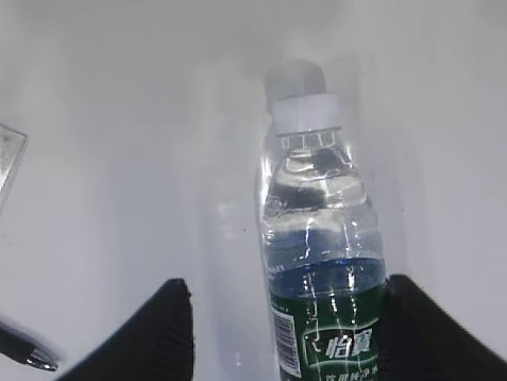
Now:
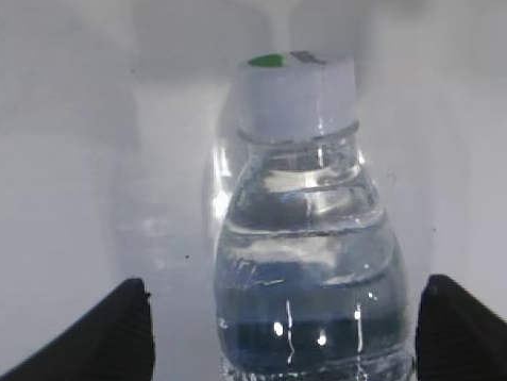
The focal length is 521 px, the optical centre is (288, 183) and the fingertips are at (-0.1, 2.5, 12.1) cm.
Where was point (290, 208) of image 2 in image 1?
[303, 172]
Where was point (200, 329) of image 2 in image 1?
[251, 283]
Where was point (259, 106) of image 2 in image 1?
[287, 115]
